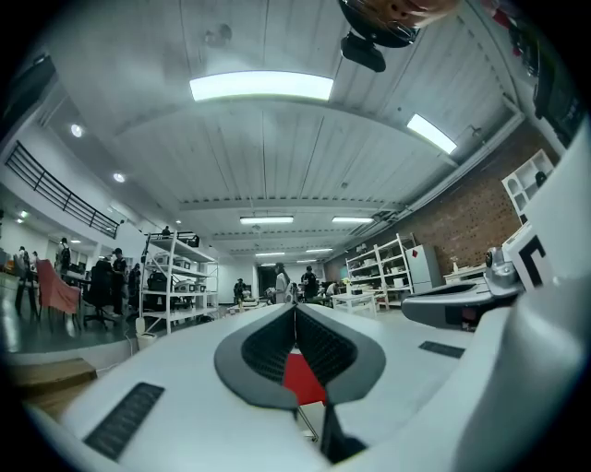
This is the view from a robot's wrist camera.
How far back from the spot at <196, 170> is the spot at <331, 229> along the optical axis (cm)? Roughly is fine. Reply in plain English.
The spot at <331, 229> is 314 cm farther back.

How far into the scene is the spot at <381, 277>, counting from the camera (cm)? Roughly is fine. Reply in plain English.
377 cm, roughly.

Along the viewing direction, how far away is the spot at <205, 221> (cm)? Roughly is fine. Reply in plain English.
About 355 cm from the camera.

